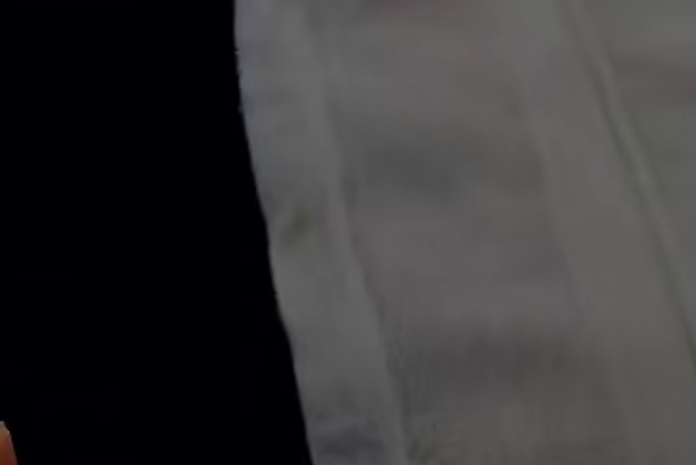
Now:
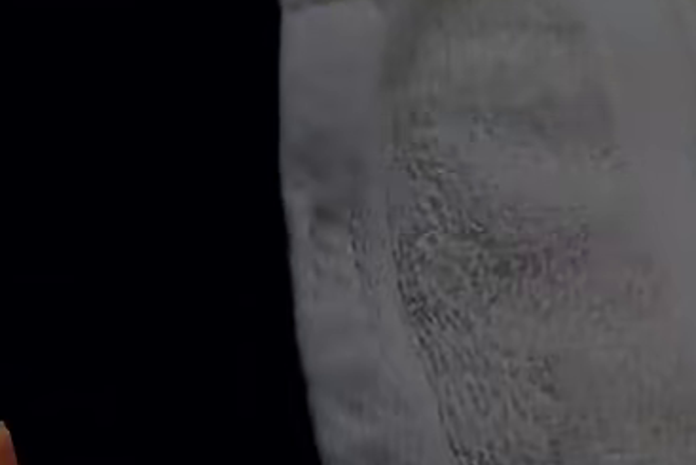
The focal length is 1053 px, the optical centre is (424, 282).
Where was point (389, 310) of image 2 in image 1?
[291, 20]
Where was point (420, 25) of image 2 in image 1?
out of view
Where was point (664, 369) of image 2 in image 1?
[477, 66]
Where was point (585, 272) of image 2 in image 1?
[427, 7]
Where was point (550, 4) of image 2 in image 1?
out of view
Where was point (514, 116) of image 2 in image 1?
out of view
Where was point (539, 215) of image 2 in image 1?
out of view
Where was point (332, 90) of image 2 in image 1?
out of view
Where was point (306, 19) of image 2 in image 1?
out of view
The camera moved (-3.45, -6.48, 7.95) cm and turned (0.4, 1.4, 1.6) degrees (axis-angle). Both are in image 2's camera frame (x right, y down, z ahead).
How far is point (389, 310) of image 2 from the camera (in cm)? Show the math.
Match in image 1: (291, 20)
Lens distortion: too large to triangulate
Depth ≈ 16.5 cm
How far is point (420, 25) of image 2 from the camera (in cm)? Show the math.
Match in image 1: out of view, so can't triangulate
Depth ≈ 19.0 cm
